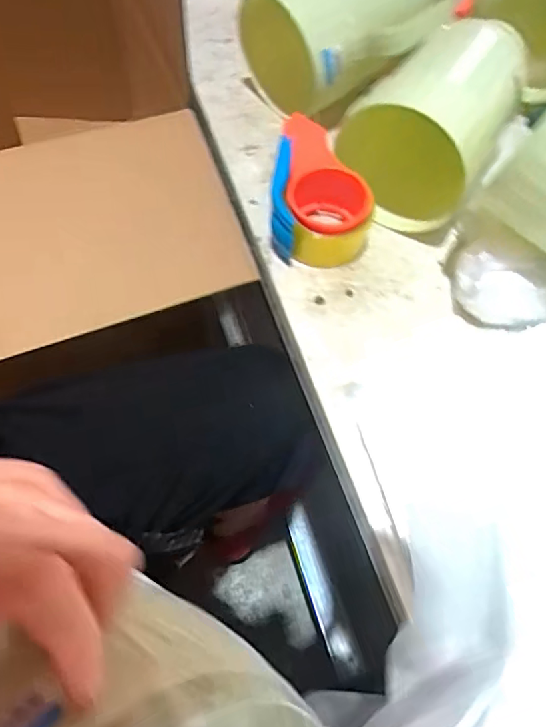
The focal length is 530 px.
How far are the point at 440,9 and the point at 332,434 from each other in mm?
455

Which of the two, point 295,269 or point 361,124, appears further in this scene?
point 295,269

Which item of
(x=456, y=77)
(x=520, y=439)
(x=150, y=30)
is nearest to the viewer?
(x=520, y=439)

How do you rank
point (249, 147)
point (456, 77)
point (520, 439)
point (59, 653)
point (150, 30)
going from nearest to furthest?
point (59, 653), point (520, 439), point (456, 77), point (249, 147), point (150, 30)

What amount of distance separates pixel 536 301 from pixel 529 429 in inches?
4.59

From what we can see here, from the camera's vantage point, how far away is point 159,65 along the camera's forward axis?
1.056 meters

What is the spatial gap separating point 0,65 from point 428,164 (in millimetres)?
979

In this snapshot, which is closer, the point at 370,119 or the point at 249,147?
the point at 370,119

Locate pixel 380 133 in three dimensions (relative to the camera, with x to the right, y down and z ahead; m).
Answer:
(0.098, -0.211, 0.488)

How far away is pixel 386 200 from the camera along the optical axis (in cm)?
55.9

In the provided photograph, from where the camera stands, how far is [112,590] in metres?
0.189

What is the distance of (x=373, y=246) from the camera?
1.808ft

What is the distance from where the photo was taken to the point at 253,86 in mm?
677

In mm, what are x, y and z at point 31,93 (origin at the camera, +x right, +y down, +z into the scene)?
(-516, -577, 1132)

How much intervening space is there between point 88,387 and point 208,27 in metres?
0.574

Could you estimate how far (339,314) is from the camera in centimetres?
51.1

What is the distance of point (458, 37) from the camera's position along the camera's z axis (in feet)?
1.810

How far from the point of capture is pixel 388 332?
51.0 centimetres

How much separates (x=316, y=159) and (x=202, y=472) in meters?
0.324

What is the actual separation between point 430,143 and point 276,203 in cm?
15.0

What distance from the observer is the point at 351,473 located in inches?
17.15

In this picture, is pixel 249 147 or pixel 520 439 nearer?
pixel 520 439

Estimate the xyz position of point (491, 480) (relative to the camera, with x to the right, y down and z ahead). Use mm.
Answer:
(182, 97, 441)
